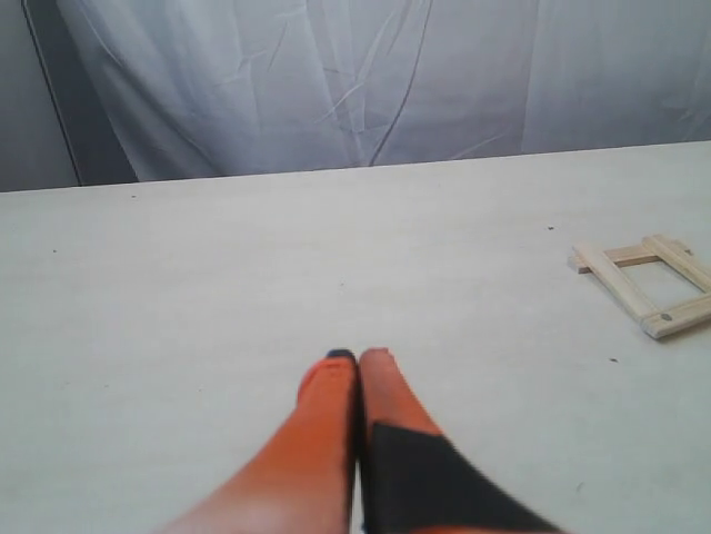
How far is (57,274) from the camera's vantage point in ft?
1.635

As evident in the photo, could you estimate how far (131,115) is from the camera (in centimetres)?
89.4

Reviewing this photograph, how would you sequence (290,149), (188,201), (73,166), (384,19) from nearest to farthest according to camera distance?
(188,201) < (384,19) < (290,149) < (73,166)

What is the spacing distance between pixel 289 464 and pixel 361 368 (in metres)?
0.035

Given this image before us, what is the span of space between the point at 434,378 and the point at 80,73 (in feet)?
2.658

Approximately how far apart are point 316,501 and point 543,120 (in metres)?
0.871

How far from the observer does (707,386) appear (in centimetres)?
36.2

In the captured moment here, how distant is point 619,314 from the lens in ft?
1.408

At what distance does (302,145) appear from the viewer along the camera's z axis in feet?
2.733

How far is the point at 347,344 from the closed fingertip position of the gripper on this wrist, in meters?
0.291

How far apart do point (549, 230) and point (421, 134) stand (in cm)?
34.4

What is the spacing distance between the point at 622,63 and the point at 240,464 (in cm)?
78.6

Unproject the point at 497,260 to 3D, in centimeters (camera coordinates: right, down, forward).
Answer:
(13.1, 1.7, 50.0)

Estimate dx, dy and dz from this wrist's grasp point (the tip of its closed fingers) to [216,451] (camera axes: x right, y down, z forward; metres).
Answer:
(-0.084, 0.093, 0.210)

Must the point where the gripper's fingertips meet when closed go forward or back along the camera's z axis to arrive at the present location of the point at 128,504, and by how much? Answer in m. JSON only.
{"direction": "forward", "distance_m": 0.181}

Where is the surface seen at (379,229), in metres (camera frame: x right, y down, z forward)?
(0.026, -0.013, 0.558)

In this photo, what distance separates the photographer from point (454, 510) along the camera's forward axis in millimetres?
63

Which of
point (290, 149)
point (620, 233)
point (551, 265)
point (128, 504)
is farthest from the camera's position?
point (290, 149)

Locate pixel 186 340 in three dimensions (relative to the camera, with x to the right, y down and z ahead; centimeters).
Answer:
(-12.6, 7.4, 41.5)

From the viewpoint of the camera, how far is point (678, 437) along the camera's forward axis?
32.9 centimetres

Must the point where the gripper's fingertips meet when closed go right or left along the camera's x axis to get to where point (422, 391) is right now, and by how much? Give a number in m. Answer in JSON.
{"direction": "right", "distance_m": 0.044}

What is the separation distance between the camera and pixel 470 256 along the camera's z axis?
50.7 centimetres

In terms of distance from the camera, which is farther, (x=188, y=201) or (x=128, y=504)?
(x=188, y=201)

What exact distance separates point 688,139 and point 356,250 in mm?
679

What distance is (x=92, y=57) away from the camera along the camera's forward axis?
2.722ft

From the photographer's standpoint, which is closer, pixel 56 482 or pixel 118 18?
pixel 56 482

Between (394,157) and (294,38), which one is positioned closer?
(294,38)
